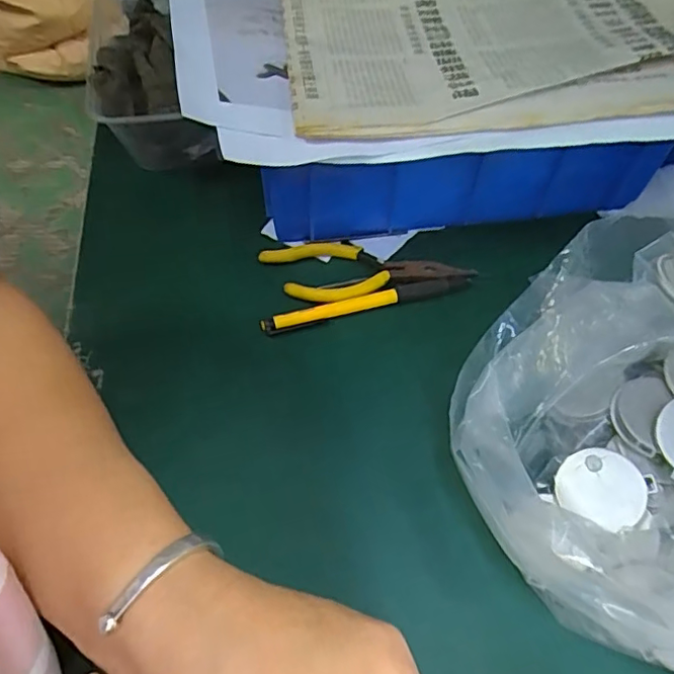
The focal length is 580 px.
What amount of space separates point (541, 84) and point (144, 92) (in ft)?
0.870

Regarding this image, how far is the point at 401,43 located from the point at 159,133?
0.177 meters

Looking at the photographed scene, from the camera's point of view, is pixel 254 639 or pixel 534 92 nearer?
pixel 254 639

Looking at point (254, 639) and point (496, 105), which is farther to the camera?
point (496, 105)

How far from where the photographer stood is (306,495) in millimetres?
323

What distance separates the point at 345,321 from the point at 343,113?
4.94 inches

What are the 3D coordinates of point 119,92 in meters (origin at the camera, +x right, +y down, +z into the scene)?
(-0.145, -0.163, 0.389)

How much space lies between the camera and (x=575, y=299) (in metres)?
0.311

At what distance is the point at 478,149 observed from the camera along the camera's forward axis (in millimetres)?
337

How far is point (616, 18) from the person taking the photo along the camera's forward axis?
15.48 inches

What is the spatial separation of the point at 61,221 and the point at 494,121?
1409 millimetres

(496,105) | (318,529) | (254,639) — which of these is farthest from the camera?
(496,105)

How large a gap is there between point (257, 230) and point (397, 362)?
0.144 metres

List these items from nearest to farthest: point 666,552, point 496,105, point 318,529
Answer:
point 666,552 < point 318,529 < point 496,105

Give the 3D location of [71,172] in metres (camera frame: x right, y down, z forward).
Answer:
(-0.726, -0.450, 1.594)

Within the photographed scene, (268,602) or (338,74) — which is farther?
(338,74)

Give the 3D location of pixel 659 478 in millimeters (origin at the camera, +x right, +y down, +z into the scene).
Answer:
(157, 69, 285)

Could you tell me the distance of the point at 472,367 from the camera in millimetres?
300

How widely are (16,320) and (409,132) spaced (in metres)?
0.230

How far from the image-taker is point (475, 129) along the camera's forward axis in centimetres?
34.2

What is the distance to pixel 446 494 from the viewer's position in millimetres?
319

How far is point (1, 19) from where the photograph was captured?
2029 millimetres

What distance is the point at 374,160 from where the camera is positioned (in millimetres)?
335
